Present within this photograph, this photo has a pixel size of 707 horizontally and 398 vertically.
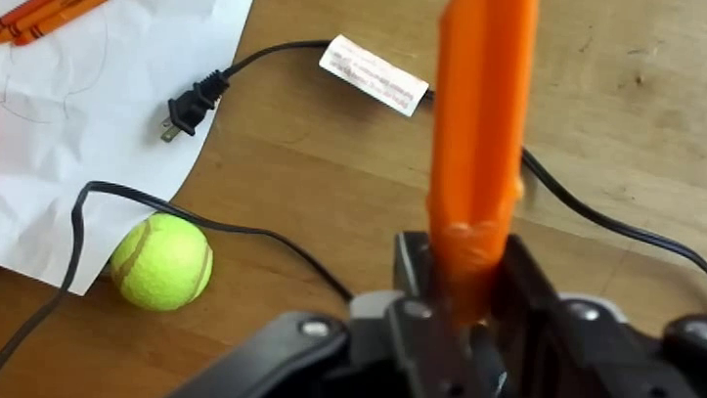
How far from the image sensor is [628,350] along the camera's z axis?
114 mm

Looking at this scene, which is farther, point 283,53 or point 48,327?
point 48,327

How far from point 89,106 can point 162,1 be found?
8.6cm

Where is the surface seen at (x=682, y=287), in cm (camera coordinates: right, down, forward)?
(21.1, 5.7, 47.1)

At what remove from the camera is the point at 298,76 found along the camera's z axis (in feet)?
1.555

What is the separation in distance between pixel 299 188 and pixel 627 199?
0.695 feet

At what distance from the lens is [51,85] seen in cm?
47.9

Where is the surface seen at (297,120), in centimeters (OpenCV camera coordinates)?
(-3.7, -5.2, 47.7)

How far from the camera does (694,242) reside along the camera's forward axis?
0.468 metres

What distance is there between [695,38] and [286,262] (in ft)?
0.970

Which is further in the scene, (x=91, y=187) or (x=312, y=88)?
(x=312, y=88)

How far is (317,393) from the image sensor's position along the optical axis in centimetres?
11.4

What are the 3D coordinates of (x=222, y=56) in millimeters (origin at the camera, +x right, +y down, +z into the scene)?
(-86, -93, 468)

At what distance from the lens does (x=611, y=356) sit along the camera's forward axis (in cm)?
11.0

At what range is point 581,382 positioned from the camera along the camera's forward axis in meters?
0.105

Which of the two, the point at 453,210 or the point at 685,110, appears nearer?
the point at 453,210

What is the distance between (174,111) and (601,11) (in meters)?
0.276

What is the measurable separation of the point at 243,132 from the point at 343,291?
0.127m

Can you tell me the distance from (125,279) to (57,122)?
0.417 ft

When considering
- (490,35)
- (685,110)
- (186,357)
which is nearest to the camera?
(490,35)

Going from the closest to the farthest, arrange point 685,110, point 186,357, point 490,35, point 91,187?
point 490,35 → point 91,187 → point 685,110 → point 186,357

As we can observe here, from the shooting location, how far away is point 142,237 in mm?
437

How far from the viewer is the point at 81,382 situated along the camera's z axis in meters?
0.513
